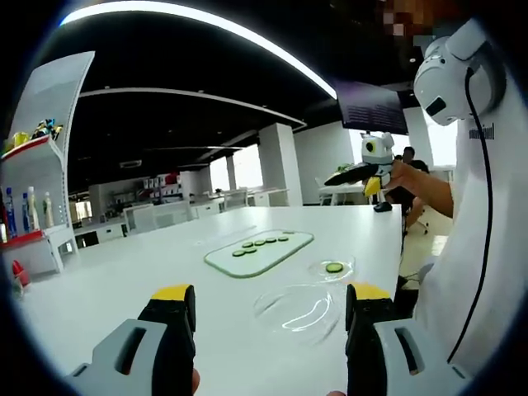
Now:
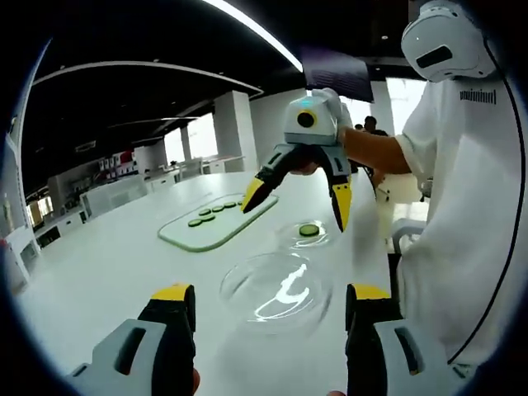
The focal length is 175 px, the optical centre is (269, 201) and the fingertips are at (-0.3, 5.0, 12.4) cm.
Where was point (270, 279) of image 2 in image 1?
[296, 305]
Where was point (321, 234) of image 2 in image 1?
[344, 271]
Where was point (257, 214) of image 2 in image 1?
[294, 250]
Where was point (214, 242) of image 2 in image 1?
[254, 272]
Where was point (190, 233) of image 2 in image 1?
[234, 261]
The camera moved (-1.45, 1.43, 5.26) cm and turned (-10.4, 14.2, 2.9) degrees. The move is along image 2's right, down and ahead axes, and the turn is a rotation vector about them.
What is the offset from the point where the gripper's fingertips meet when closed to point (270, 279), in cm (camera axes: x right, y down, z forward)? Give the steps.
Match in image 1: (296, 305)
Lens distortion: too large to triangulate
Depth by eye ≈ 18.8 cm
Right of the camera ≈ 0.2 cm
Down from the camera ≈ 9.1 cm
From the fingertips = (right, down, depth) - fingertips = (0.2, 9.1, 18.8) - (-0.3, 5.0, 12.4) = (0.5, 4.1, 6.4) cm
Would the fingertips close on that exact spot? no
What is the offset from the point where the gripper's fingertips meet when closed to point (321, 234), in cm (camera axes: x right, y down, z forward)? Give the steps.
Match in image 1: (344, 271)
Lens distortion: too large to triangulate
Depth by eye ≈ 26.8 cm
Right of the camera ≈ 8.3 cm
Down from the camera ≈ 5.3 cm
From the fingertips = (right, down, depth) - fingertips = (8.3, 5.3, 26.8) - (-0.3, 5.0, 12.4) = (8.6, 0.3, 14.4) cm
Would the fingertips close on that exact spot? no
